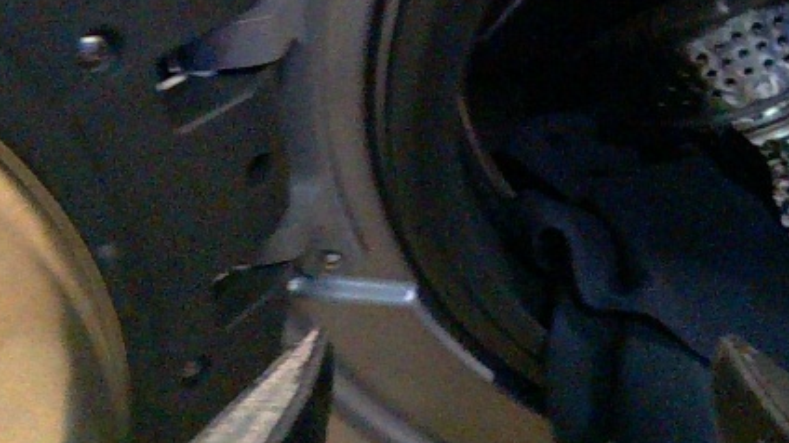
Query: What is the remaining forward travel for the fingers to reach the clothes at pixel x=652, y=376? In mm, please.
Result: 190 mm
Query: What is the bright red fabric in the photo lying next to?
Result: The fabric isn't bright red; it's dark blue, and it lies by the rubber seal of the opening.
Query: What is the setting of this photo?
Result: The open doorway of a front-loading washer or dryer
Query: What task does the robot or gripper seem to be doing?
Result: It seems to be loading or unloading laundry at a washing machine.
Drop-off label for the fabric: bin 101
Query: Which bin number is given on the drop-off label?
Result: The label gives bin 101.
